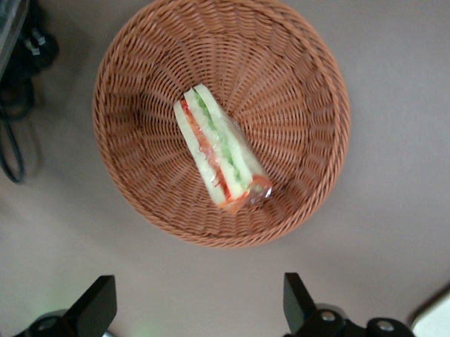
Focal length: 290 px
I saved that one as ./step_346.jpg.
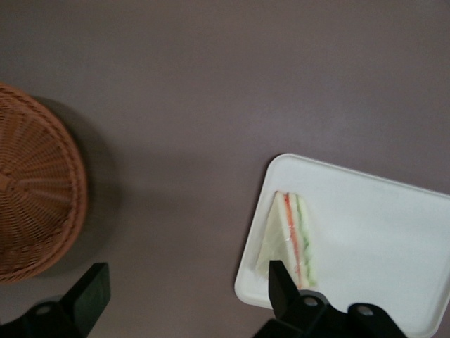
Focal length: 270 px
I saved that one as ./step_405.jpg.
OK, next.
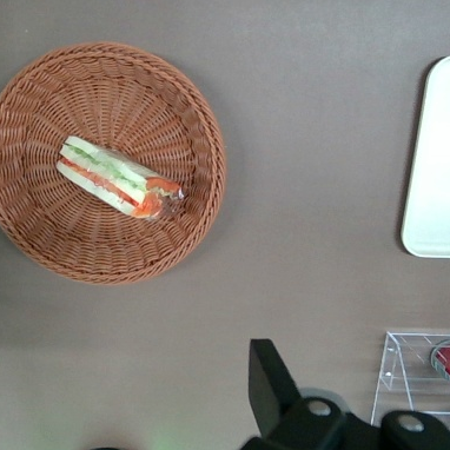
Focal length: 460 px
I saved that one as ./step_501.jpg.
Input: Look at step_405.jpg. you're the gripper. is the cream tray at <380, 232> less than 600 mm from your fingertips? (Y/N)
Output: Y
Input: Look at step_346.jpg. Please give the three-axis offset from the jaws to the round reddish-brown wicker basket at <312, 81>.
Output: Shift 92 mm right, 134 mm up and 170 mm forward.
